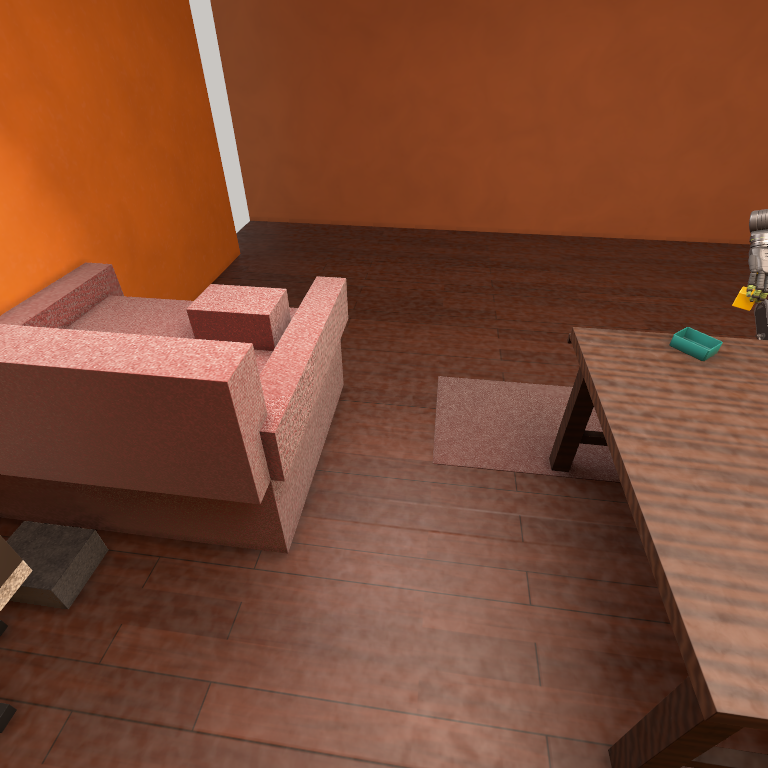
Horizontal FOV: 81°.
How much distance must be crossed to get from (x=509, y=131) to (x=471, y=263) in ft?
4.138

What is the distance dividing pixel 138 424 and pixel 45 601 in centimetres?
89.6

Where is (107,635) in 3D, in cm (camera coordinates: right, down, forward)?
(-95.7, 87.0, 156.0)

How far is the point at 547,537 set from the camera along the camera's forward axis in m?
1.863

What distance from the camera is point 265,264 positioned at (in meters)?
4.014

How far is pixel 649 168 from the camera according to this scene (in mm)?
4119

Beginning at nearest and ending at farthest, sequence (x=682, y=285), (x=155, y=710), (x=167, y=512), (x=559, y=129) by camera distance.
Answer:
(x=155, y=710)
(x=167, y=512)
(x=682, y=285)
(x=559, y=129)

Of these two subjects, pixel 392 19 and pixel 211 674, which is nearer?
pixel 211 674

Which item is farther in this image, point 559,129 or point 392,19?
point 559,129

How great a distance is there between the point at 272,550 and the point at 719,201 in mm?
4919

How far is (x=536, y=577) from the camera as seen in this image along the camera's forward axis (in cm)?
172.7

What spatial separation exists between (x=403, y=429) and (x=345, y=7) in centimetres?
361.3

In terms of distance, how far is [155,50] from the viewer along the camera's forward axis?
2787 mm

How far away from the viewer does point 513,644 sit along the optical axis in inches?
60.59

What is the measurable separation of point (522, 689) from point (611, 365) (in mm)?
1109

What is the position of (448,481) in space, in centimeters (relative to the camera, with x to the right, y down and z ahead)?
(29.9, 45.3, 209.3)

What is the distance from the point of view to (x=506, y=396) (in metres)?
2.565

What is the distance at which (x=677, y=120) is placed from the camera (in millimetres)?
3871

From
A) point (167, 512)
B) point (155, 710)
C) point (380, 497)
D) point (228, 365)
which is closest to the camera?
point (228, 365)

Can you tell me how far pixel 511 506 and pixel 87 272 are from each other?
92.77 inches

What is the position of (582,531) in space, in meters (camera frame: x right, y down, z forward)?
(0.830, 0.617, 1.886)

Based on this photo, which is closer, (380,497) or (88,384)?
(88,384)

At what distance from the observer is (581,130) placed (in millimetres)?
4008
